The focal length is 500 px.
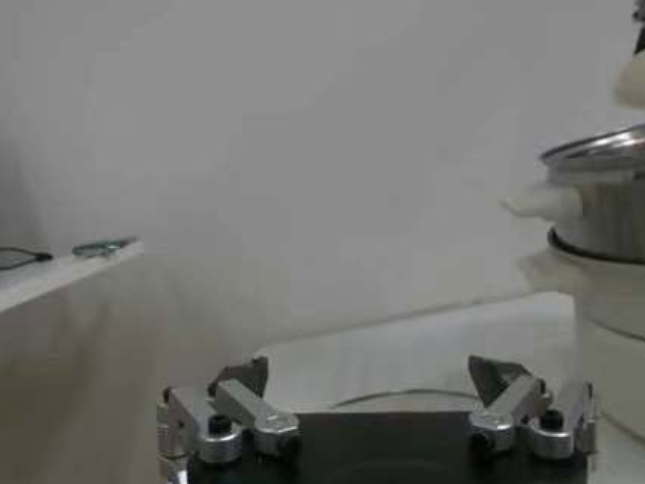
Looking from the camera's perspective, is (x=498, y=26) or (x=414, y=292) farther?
(x=414, y=292)

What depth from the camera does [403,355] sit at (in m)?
0.622

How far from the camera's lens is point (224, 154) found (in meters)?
0.767

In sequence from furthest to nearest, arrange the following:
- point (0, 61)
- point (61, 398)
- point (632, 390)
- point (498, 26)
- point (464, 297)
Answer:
point (61, 398) → point (0, 61) → point (464, 297) → point (498, 26) → point (632, 390)

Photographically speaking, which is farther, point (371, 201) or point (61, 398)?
point (61, 398)

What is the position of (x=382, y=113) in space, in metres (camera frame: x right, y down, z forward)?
(0.087, -0.184, 0.716)

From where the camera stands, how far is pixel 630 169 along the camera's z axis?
307 millimetres

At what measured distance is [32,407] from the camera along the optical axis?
908mm

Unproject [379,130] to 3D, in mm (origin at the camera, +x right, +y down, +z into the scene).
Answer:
(83, -161, 721)

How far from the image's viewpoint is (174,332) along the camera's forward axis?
835mm

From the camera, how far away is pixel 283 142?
0.748 metres

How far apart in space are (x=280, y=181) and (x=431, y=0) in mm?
329

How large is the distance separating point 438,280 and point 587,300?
37.2 cm

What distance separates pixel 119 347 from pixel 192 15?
1.786 ft

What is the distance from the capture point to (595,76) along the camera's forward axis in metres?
0.659

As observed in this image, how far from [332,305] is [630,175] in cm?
52.5

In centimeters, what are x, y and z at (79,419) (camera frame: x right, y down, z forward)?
(-43.0, 31.4, 89.6)

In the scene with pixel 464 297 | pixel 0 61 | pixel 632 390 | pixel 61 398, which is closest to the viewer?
pixel 632 390

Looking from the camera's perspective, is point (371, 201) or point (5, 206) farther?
point (5, 206)

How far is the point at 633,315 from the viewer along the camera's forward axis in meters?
0.336

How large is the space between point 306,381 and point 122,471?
503 millimetres

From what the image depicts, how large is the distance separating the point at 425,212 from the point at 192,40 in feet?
1.397

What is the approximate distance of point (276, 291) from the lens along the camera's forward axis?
79.2cm
